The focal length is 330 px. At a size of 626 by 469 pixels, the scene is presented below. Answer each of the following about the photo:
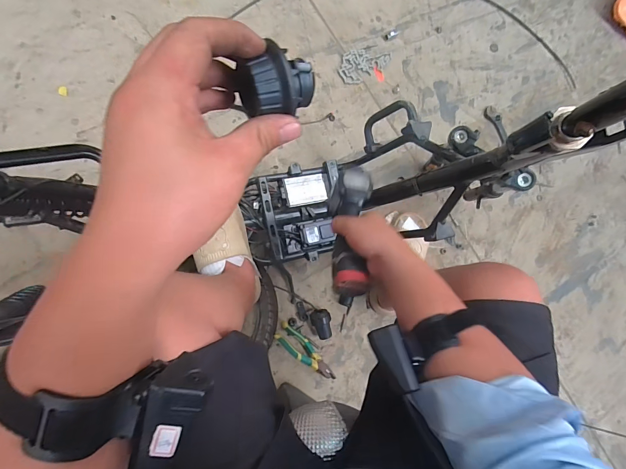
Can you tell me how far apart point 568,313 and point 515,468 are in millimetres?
970

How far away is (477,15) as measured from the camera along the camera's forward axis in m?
1.07

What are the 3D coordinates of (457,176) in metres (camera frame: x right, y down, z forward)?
(0.249, -0.100, 0.575)

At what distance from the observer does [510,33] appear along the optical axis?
1.06m

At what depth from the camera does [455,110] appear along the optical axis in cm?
101.7

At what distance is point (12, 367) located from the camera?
0.17 m

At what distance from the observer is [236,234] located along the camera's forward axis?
688 mm

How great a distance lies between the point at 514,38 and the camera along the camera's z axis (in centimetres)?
106.2

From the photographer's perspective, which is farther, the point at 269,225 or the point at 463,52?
the point at 463,52

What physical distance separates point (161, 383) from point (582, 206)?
1.27m

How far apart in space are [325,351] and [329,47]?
0.86 m

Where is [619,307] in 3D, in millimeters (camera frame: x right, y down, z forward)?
(947, 225, 1029)

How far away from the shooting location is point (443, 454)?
321mm

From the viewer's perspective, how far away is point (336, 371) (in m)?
0.87

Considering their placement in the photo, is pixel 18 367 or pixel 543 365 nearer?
pixel 18 367

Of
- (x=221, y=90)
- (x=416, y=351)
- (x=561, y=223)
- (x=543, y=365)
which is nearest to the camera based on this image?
(x=221, y=90)

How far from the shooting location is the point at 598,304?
1.02 m

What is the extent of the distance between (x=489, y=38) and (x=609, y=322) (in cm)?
96.2

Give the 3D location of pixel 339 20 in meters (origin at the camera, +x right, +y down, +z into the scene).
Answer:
(0.080, -0.641, 0.994)

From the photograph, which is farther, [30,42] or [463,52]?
[463,52]

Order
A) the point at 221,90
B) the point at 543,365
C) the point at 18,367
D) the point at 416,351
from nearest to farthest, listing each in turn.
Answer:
1. the point at 18,367
2. the point at 221,90
3. the point at 416,351
4. the point at 543,365

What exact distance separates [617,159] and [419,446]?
1.25 m

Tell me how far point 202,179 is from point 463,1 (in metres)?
1.26
